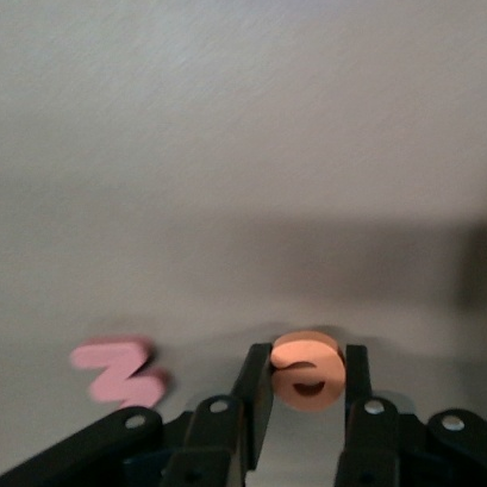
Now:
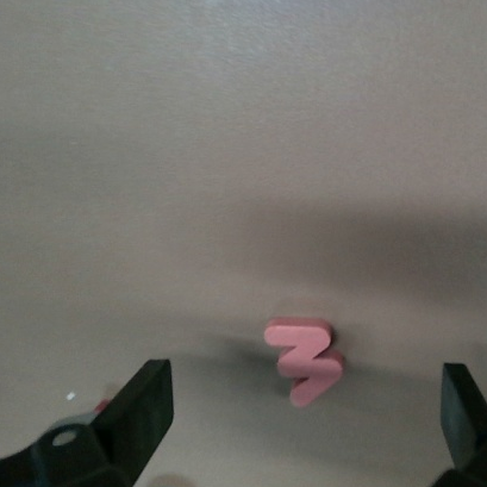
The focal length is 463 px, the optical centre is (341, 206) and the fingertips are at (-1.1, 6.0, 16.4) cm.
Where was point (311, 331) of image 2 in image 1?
[121, 349]
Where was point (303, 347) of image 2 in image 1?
[116, 367]
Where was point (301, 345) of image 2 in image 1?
[114, 365]
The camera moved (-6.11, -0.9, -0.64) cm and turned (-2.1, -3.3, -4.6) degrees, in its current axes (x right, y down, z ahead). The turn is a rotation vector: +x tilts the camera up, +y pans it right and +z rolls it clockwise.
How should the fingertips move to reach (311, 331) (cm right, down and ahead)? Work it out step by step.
Same point in image 1: (121, 349)
Lens distortion: small
With the camera's turn undone = (121, 349) rotated by (2.1, 3.3, 4.6) degrees = (145, 311)
Shift in x = 145 - 311 = -166 px
Pixels from centre = 145 - 341 = -196 px
Depth = (focal length * move right - pixels from centre * move ahead) / shift = (463 * (-6.11) - (-196) * (-0.64)) / (-166) = (-2828.93 - 125.44) / (-166) = -2954.37 / (-166) = 17.8 cm
Right of the camera = (x - centre x) * depth / focal length = (311 - 341) * 17.8 / 463 = -1.2 cm
Down from the camera = (y - centre y) * depth / focal length = (331 - 206) * 17.8 / 463 = 4.8 cm
From the fingertips = (right, down, depth) - fingertips = (-1.2, 4.8, 17.8) - (-1.1, 6.0, 16.4) = (-0.1, -1.2, 1.4) cm
If I closed now, would that point be between the fingertips? no
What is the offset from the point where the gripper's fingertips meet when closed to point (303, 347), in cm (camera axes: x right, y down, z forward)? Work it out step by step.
Same point in image 1: (116, 367)
Lens distortion: small
With the camera's turn undone = (116, 367) rotated by (2.1, 3.3, 4.6) degrees = (139, 328)
Shift in x = 139 - 303 = -164 px
Pixels from centre = 139 - 341 = -202 px
Depth = (focal length * move right - pixels from centre * move ahead) / shift = (463 * (-6.11) - (-202) * (-0.64)) / (-164) = (-2828.93 - 129.28) / (-164) = -2958.21 / (-164) = 18.0 cm
Right of the camera = (x - centre x) * depth / focal length = (303 - 341) * 18.0 / 463 = -1.5 cm
Down from the camera = (y - centre y) * depth / focal length = (347 - 206) * 18.0 / 463 = 5.5 cm
From the fingertips = (right, down, depth) - fingertips = (-1.5, 5.5, 18.0) - (-1.1, 6.0, 16.4) = (-0.4, -0.5, 1.6) cm
If I closed now, would that point be between the fingertips? no
